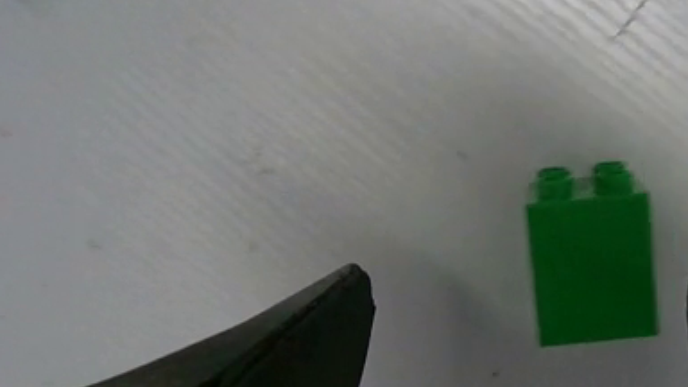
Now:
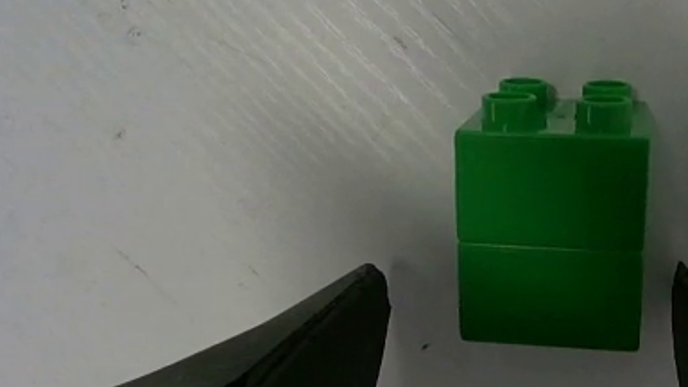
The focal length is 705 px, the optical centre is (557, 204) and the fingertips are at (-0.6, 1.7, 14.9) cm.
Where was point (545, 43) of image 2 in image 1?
[560, 141]
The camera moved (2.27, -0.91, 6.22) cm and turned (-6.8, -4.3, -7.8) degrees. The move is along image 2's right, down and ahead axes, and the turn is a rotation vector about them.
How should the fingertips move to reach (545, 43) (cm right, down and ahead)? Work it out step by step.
Match in image 1: (560, 141)
Lens distortion: small
Corrected for the turn = (560, 141) rotated by (6.8, 4.3, 7.8) degrees = (628, 60)
Disparity in x = 628 − 545 = 83 px
Pixels from centre = 628 − 557 = 71 px
Depth = (focal length × move right − pixels from centre × move ahead) / disparity = (705 × 2.27 − 71 × 6.22) / 83 = (1600.35 − 441.62) / 83 = 1158.73 / 83 = 14.0 cm
Right of the camera = (x − centre x) × depth / focal length = (545 − 557) × 14.0 / 705 = -0.2 cm
Down from the camera = (y − centre y) × depth / focal length = (43 − 204) × 14.0 / 705 = -3.2 cm
Offset = (right, down, depth) − fingertips = (-0.2, -3.2, 14.0) − (-0.6, 1.7, 14.9) = (0.4, -4.9, -0.9) cm
Between the fingers? no
